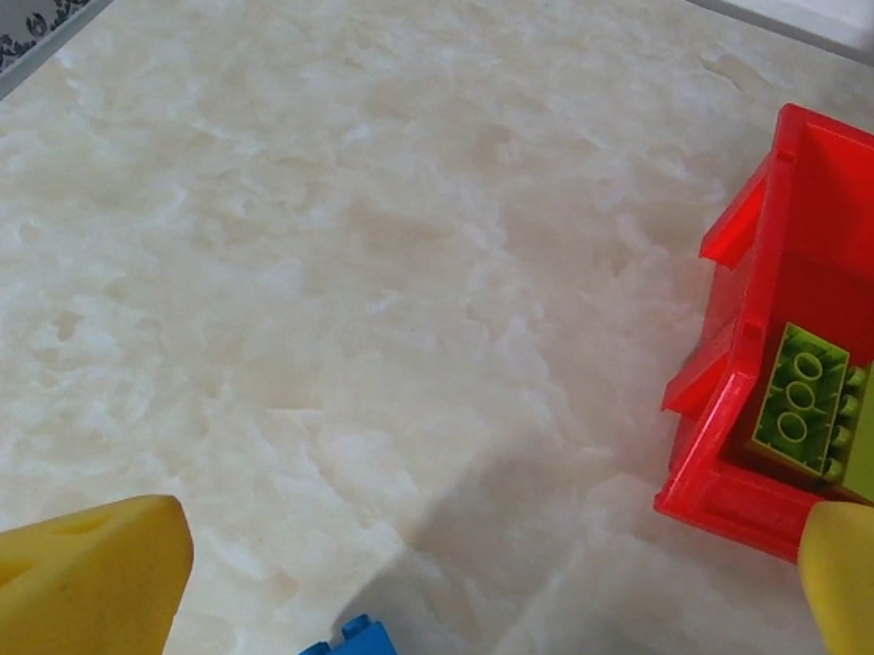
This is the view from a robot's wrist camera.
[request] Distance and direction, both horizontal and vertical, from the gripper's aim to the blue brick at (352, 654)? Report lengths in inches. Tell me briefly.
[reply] Shift 1.8 in left and 4.4 in down.
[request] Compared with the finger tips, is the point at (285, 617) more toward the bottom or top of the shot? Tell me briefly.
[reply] The point at (285, 617) is nearer the bottom of the shot than the finger tips.
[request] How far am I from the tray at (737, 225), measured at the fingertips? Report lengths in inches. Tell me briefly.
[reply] I estimate 9.4 in.
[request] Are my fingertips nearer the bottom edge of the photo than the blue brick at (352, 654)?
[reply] No.
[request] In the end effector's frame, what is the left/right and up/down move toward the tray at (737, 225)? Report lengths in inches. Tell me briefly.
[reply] Move the gripper 4.5 in right and 0.8 in down.
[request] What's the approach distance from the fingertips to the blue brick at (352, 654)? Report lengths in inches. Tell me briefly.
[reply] About 2.2 in, forward only.
